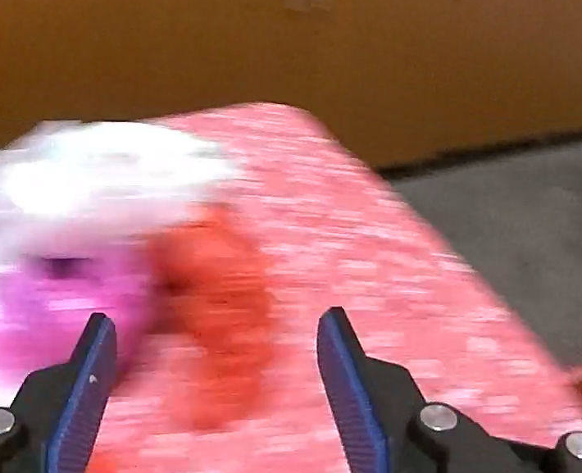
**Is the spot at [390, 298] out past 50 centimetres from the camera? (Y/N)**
N

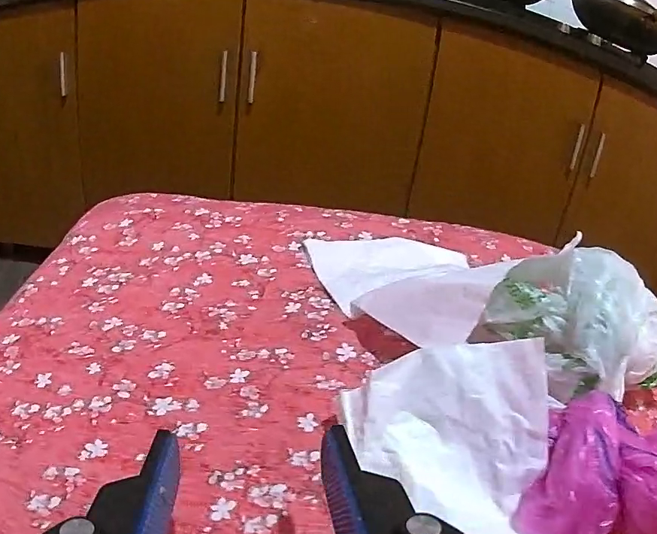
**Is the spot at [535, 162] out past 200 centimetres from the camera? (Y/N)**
N

